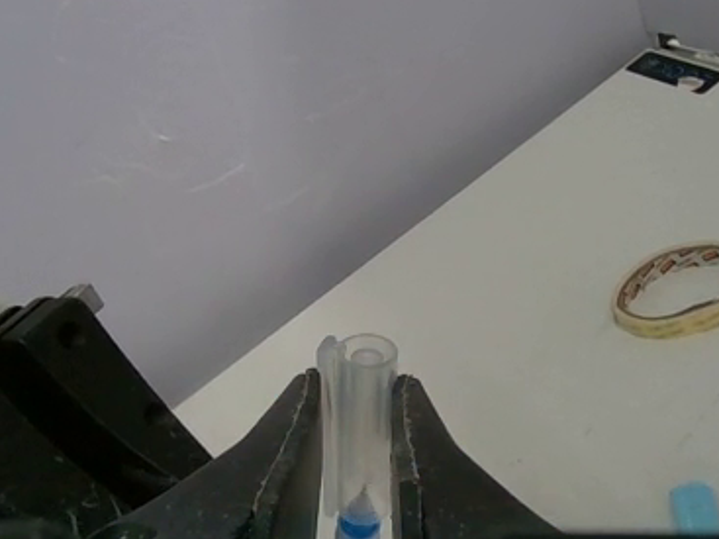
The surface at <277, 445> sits 10.5 centimetres from the camera.
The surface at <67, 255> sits 70.1 centimetres from the camera.
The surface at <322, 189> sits 77.6 centimetres from the camera.
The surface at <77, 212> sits 68.9 centimetres from the camera.
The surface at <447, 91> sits 78.4 centimetres from the camera.
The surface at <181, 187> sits 71.7 centimetres from the camera.
